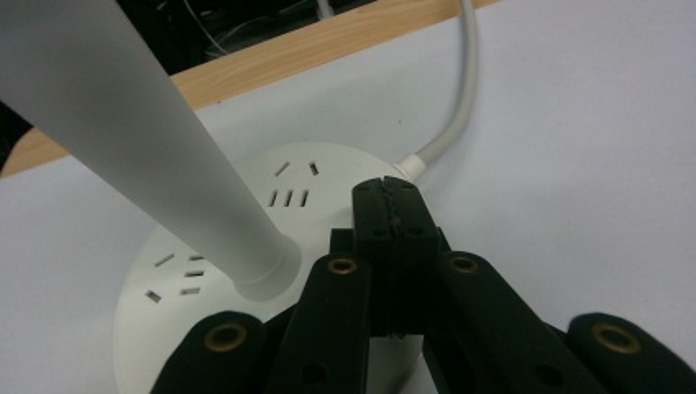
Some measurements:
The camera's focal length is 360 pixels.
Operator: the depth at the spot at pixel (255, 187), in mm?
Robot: 143 millimeters
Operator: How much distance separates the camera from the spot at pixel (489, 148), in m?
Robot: 0.165 meters
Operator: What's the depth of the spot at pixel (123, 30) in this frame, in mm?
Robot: 57 millimeters
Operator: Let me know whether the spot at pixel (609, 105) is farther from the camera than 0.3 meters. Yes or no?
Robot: No
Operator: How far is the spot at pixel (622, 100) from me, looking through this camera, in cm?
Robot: 16.3 centimeters
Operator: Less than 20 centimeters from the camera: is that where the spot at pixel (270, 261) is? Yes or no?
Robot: Yes
